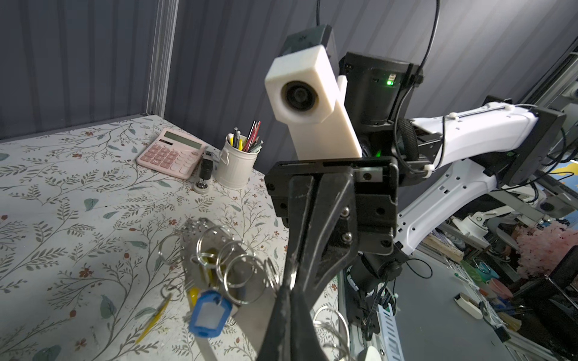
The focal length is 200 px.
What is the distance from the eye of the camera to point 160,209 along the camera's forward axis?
0.413m

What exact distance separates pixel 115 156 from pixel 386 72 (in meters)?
0.569

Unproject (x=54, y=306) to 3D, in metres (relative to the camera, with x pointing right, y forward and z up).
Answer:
(-0.281, 0.243, -0.141)

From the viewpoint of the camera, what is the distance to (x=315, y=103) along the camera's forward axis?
112 mm

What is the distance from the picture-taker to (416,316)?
1.616 feet

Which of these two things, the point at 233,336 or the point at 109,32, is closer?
the point at 233,336

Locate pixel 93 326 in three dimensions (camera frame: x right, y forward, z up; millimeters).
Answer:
(-236, 244, -164)

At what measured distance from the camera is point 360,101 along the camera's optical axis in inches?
7.64

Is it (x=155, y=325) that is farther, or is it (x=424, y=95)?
(x=424, y=95)

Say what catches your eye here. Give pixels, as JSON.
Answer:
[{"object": "blue tag", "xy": [209, 313]}]

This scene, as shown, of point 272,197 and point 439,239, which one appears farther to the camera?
point 439,239

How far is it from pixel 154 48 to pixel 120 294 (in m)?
0.659

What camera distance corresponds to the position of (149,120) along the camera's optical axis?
2.135ft

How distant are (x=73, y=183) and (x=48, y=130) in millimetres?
211

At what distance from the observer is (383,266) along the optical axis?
410 millimetres

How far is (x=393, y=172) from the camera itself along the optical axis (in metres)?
0.142

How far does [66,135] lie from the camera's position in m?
0.455

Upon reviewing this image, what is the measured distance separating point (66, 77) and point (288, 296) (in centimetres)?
67.1
